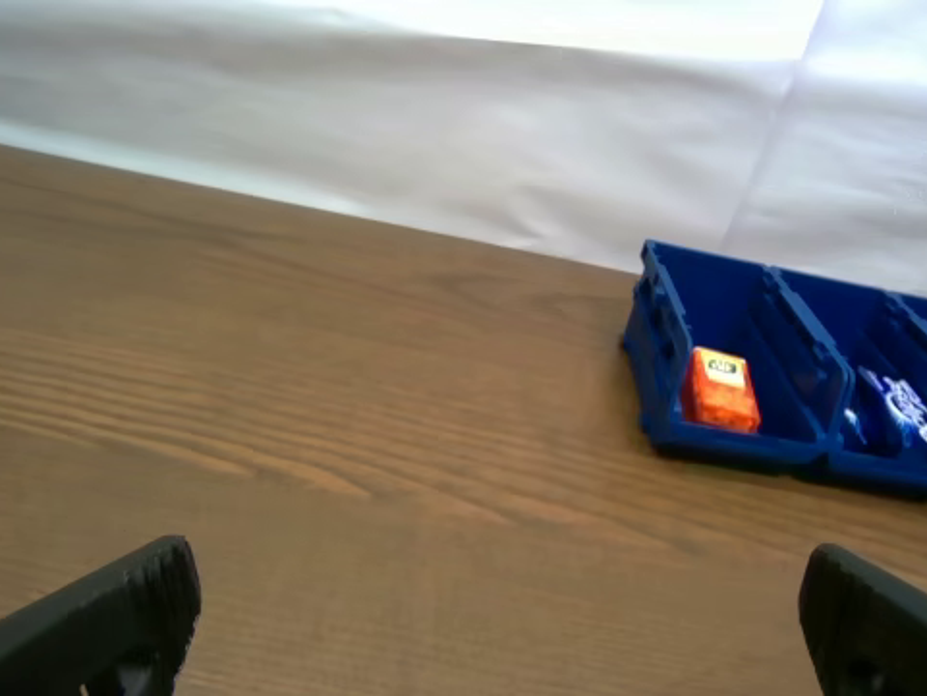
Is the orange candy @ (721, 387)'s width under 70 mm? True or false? True.
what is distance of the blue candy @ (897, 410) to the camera 389 mm.
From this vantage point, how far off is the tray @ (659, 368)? 396 mm.
